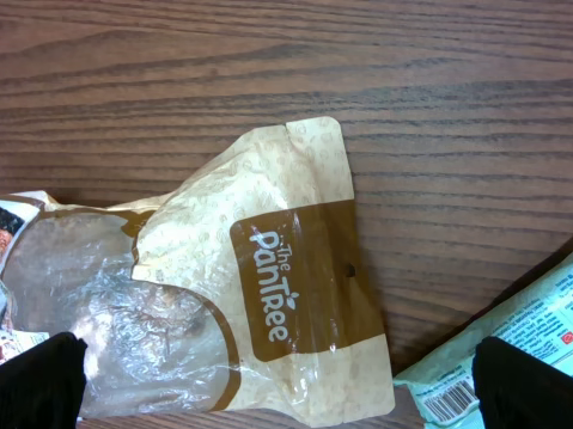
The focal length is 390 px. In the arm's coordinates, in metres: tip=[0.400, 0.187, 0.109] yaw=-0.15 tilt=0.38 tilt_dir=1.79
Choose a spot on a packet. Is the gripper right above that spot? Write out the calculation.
Packet: pixel (202, 280)
Spot straight below the gripper: (316, 272)
Offset right in the picture ≈ -0.054 m
Offset up in the picture ≈ -0.004 m
Picture right, in the arm's axes = (cos(yaw), sin(yaw)) = (cos(-0.15), sin(-0.15)) = (0.989, -0.149)
Picture up, in the arm's axes = (-sin(yaw), cos(yaw)) = (0.149, 0.989)
Move = offset right * picture right + offset up * picture up = -0.054 * (0.989, -0.149) + (-0.004) * (0.149, 0.989) = (-0.054, 0.004) m
Target = tip + move = (0.400, 0.187) + (-0.054, 0.004) = (0.346, 0.191) m
Distance to move = sqrt((-0.054)^2 + 0.004^2) = 0.054 m
Lined up (within 0.02 m)? 0.054 >= 0.02, so no
